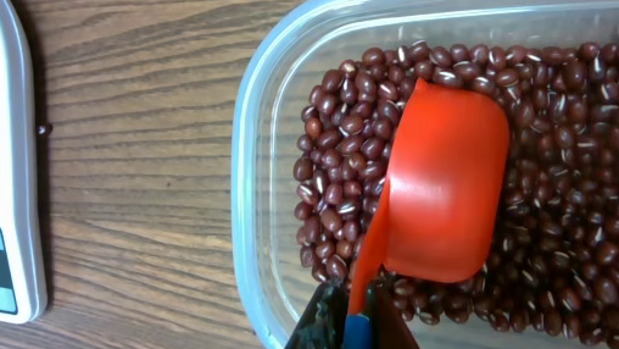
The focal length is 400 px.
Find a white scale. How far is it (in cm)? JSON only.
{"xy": [10, 271], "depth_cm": 22.4}
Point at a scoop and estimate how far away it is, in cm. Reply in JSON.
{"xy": [428, 239], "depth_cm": 11.0}
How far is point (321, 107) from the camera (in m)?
0.130
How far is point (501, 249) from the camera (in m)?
0.129
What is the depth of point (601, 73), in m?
0.116
